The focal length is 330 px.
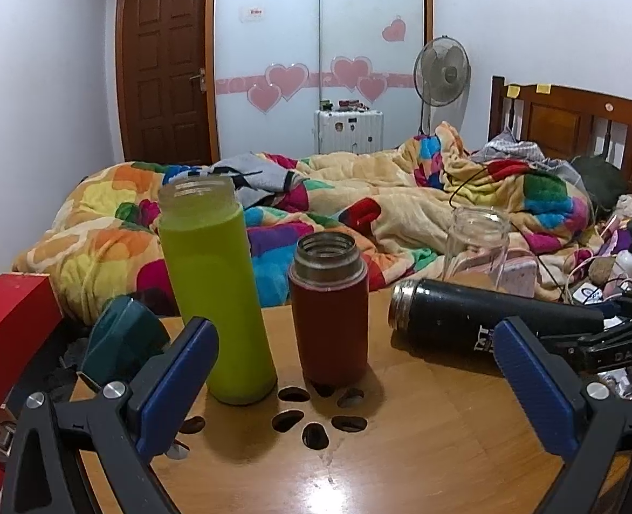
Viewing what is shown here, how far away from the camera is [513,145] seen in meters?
0.771

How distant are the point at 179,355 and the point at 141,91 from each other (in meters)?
2.942

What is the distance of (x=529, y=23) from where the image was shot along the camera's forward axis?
1.038 meters

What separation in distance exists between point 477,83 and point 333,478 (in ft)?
6.691

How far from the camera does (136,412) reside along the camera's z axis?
7.1cm

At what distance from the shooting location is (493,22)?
1277mm

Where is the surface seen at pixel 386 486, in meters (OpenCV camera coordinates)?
(0.042, 0.161, 0.186)

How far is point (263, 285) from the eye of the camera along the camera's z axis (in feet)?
1.801

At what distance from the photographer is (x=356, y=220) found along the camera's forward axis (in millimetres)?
709

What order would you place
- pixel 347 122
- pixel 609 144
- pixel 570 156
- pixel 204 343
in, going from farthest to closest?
pixel 347 122, pixel 570 156, pixel 609 144, pixel 204 343

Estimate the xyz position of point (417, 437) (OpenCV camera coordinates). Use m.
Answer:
(0.073, 0.141, 0.220)

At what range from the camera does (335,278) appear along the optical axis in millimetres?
226

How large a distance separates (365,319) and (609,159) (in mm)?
1319

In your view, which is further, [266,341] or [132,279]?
[132,279]

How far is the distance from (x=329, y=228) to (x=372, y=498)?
1.720 feet

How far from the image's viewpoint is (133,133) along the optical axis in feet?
7.898

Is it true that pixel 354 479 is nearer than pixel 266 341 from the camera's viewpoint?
Yes

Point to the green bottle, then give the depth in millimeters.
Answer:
(213, 287), 210 millimeters
